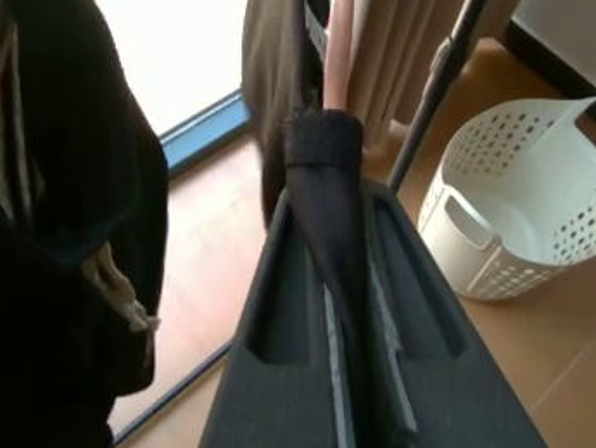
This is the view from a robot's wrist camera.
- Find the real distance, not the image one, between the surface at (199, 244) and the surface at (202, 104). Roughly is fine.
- Looks like 0.4 m.
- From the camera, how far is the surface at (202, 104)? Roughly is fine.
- Estimated at 1.4 m.
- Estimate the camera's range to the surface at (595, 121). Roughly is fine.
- Approximately 1.3 m.
